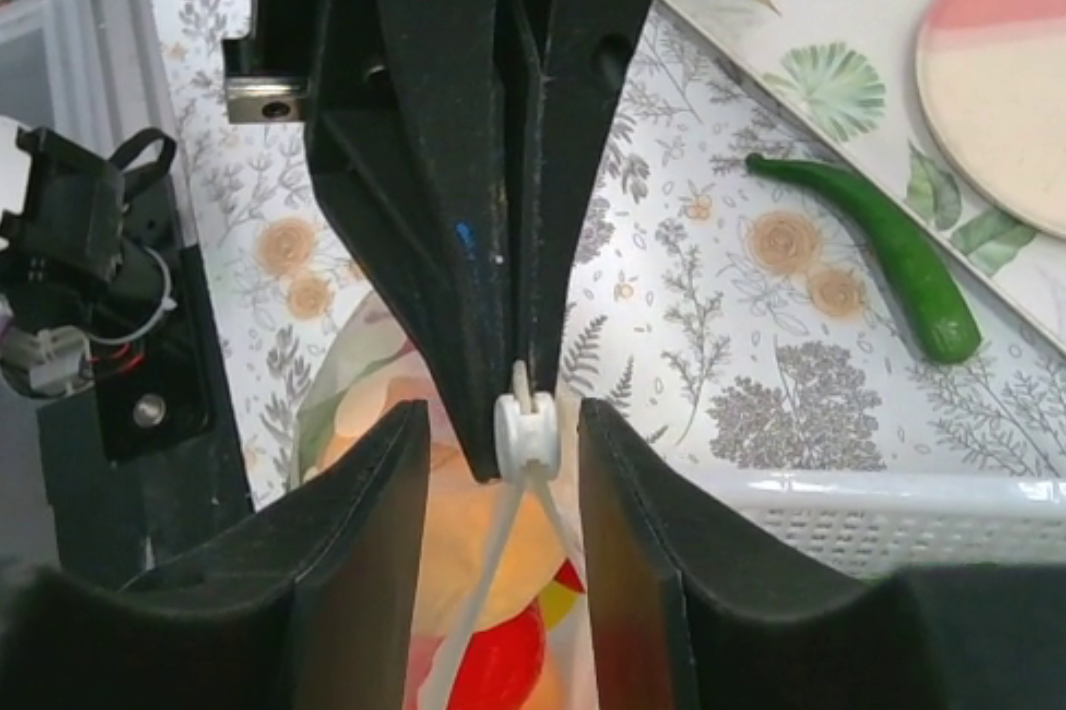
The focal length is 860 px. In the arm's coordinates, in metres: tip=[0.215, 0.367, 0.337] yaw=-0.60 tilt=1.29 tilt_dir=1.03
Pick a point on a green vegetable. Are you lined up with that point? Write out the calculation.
Green vegetable: at (925, 287)
Where the gripper would land, going straight down: (508, 429)
Offset right in the picture ≈ 0.165 m
Offset up in the picture ≈ 0.143 m
Picture right, in the arm's axes = (cos(yaw), sin(yaw)) = (cos(-0.60), sin(-0.60)) = (0.825, -0.565)
Picture up, in the arm's axes = (-sin(yaw), cos(yaw)) = (0.565, 0.825)
Move = offset right * picture right + offset up * picture up = 0.165 * (0.825, -0.565) + 0.143 * (0.565, 0.825) = (0.217, 0.025) m
New position = tip + move = (0.215, 0.367) + (0.217, 0.025) = (0.432, 0.392) m
Length of the move = sqrt(0.217^2 + 0.025^2) = 0.218 m
Lined up (within 0.02 m)? 0.218 >= 0.02, so no
